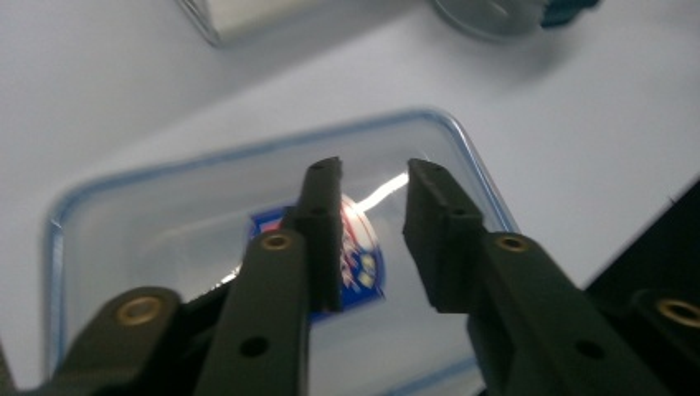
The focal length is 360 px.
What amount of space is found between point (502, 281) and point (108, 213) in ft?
0.748

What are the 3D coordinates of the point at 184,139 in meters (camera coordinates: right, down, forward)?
(-0.112, -0.040, 0.240)

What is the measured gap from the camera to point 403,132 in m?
0.265

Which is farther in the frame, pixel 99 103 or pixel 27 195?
pixel 99 103

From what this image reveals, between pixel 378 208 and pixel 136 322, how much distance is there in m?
0.188

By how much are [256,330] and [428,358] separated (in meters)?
0.175

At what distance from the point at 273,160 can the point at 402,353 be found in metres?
0.145

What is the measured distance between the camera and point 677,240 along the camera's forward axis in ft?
0.853

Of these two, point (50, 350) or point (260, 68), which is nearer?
point (50, 350)

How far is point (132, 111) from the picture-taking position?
243mm

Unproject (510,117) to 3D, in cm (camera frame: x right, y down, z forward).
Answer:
(12.8, -6.4, 28.5)

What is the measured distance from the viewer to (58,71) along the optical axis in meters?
0.247

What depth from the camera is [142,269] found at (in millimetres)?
203

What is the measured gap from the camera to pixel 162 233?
213mm

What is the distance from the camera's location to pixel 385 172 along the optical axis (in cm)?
25.0

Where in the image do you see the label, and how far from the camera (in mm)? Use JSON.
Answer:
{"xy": [364, 264], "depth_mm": 214}

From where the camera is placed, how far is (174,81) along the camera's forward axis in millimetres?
257

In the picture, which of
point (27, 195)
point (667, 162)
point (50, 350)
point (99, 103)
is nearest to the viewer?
point (50, 350)
